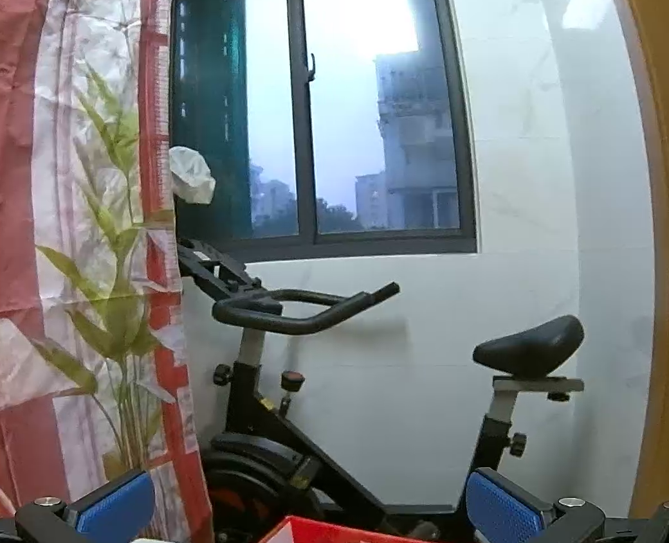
- How far away from the viewer does pixel column 307, row 111 sit? Tell me briefly.
- Pixel column 307, row 111 lies at roughly 1.51 meters from the camera.
- How far away from the viewer does pixel column 336, row 265 sit? Tell me briefly.
- Pixel column 336, row 265 lies at roughly 1.35 meters from the camera.
- How far away from the viewer does pixel column 229, row 335 sit? Tell me briefly.
- Pixel column 229, row 335 lies at roughly 1.41 meters from the camera.
- How far away from the viewer does pixel column 416, row 106 sit? Tell me briefly.
- Pixel column 416, row 106 lies at roughly 1.44 meters from the camera.
- How far away from the viewer does pixel column 350, row 462 sit? Tell me briefly.
- Pixel column 350, row 462 lies at roughly 1.32 meters from the camera.
